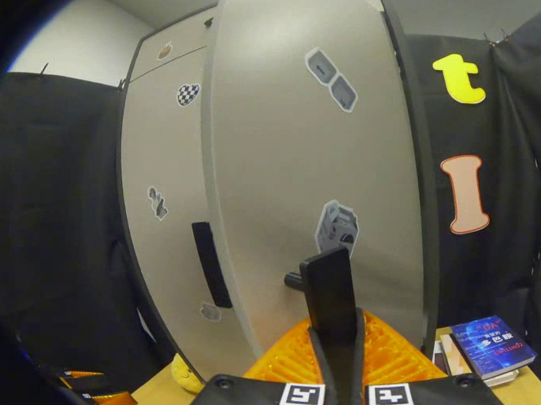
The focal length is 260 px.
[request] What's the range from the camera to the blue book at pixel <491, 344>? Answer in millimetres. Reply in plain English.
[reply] Depth: 358 millimeters.
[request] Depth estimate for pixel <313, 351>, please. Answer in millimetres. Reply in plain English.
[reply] 96 millimeters or so.
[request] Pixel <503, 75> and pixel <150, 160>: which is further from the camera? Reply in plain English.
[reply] Pixel <503, 75> is the more distant one.
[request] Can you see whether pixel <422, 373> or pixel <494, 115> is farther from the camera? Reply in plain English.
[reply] pixel <494, 115>
